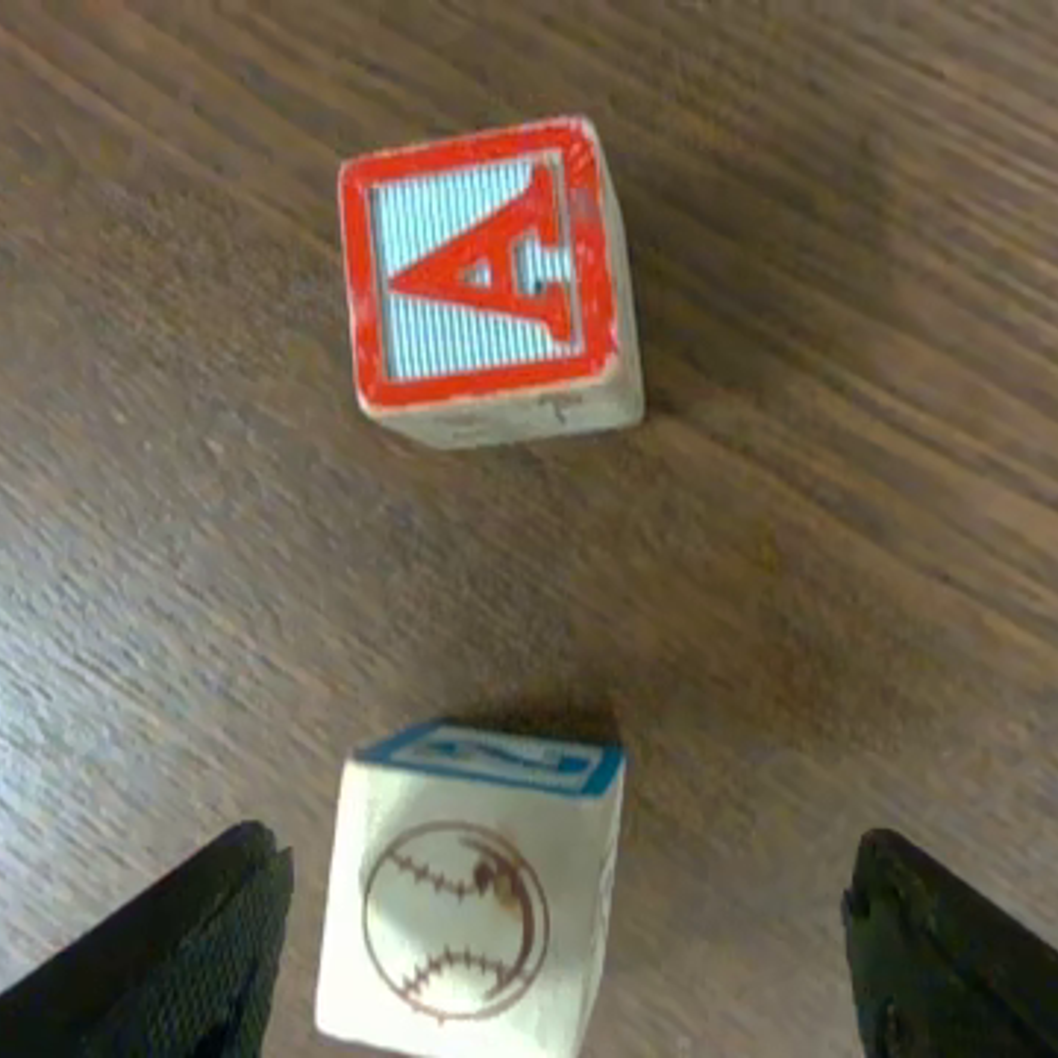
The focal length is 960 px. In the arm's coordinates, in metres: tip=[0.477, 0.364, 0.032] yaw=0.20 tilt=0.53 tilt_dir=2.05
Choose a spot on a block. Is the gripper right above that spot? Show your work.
Block: at (474, 812)
Spot straight below the gripper: (572, 855)
Error right in the image ≈ -0.010 m
Error up in the image ≈ 0.004 m
Image right, in the arm's axes = (cos(yaw), sin(yaw)) = (cos(0.20), sin(0.20)) = (0.980, 0.199)
Image up, in the arm's axes = (-sin(yaw), cos(yaw)) = (-0.199, 0.980)
Move = error right · image right + error up · image up = -0.010 · (0.980, 0.199) + 0.004 · (-0.199, 0.980) = (-0.011, 0.002) m
Goal = tip + move = (0.477, 0.364) + (-0.011, 0.002) = (0.466, 0.366) m
Length of the move = √((-0.011)² + 0.002²) = 0.011 m
Lined up (within 0.02 m)? 0.011 < 0.02, so yes
